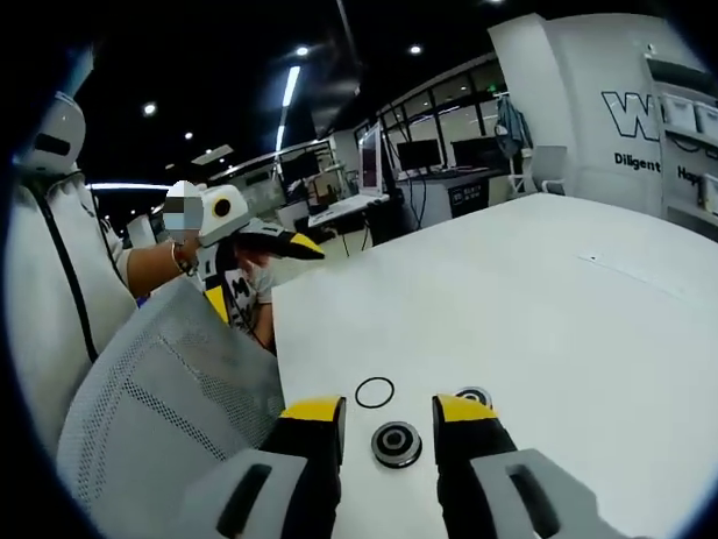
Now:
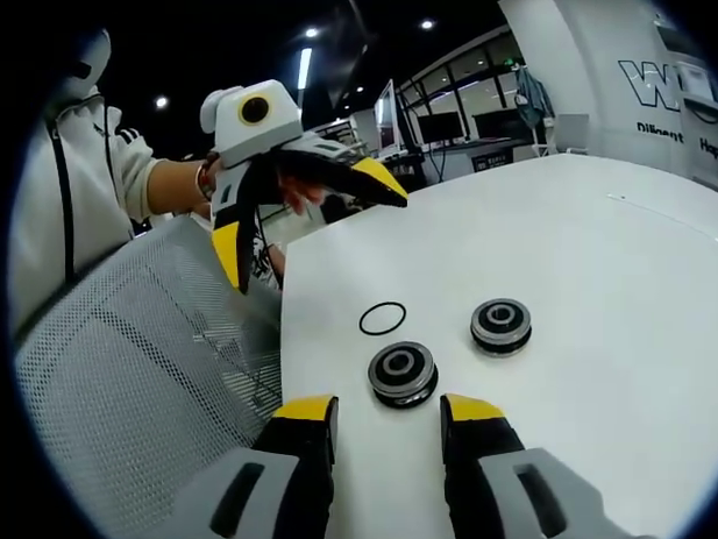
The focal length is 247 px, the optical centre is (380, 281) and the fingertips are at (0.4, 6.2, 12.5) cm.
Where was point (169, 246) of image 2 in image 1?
[172, 310]
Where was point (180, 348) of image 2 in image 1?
[205, 416]
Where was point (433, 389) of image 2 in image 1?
[419, 455]
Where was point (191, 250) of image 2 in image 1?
[192, 312]
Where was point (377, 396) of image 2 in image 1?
[378, 460]
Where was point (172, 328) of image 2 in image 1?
[191, 395]
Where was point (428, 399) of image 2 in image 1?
[417, 460]
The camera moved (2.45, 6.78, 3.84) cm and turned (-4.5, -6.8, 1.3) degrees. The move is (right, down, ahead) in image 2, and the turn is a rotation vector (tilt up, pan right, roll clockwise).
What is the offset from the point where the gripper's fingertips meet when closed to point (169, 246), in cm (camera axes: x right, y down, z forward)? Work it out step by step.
In image 1: (172, 310)
Lens distortion: too large to triangulate
Estimated depth ~ 19.6 cm
Right of the camera ~ -23.3 cm
Down from the camera ~ -3.9 cm
Offset = (right, down, depth) - fingertips = (-23.3, -3.9, 19.6) - (0.4, 6.2, 12.5) = (-23.7, -10.1, 7.1) cm
Is that point where the fingertips would close? no
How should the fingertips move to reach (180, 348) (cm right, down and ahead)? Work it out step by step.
In image 1: (205, 416)
Lens distortion: large, but it mostly cancels out here
Corrected for the turn = (205, 416) rotated by (4.5, 6.8, -1.3) degrees = (254, 387)
Disparity in x = 254 - 180 = 74 px
Pixels from centre = 254 - 380 = -126 px
Depth = (focal length * move right - pixels from centre * move ahead) / disparity = (247 * 2.45 - (-126) * 3.84) / 74 = (605.15 - (-483.84)) / 74 = 1088.99 / 74 = 14.7 cm
Right of the camera ~ -16.3 cm
Down from the camera ~ 5.5 cm
Offset = (right, down, depth) - fingertips = (-16.3, 5.5, 14.7) - (0.4, 6.2, 12.5) = (-16.7, -0.7, 2.2) cm
Is that point where the fingertips would close? no
